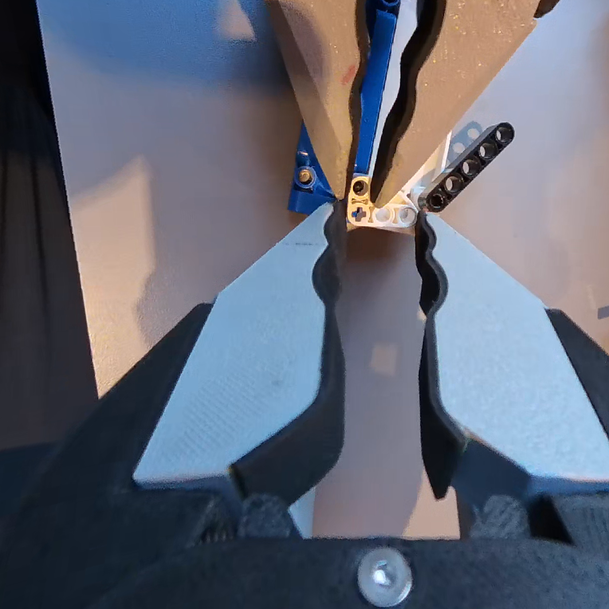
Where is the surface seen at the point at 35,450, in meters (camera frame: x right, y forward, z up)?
(-0.130, 0.268, -0.071)

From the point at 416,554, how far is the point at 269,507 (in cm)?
2.0

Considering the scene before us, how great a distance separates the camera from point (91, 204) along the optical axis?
0.16 m

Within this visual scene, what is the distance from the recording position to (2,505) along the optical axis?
0.27 m

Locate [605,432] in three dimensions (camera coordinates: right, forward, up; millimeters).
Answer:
(46, 65, -19)

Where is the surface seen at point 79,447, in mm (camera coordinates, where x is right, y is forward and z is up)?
(-31, 76, -20)

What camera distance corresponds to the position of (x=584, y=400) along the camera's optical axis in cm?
7.0

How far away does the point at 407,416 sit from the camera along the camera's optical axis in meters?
0.18

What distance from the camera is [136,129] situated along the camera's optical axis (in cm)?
15.4

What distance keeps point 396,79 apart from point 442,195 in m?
0.04

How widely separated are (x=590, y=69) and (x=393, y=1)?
85 mm

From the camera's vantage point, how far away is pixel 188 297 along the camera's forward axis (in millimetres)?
165

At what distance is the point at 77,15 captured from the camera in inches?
5.78

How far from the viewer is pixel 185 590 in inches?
2.15

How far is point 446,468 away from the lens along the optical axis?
0.242 feet
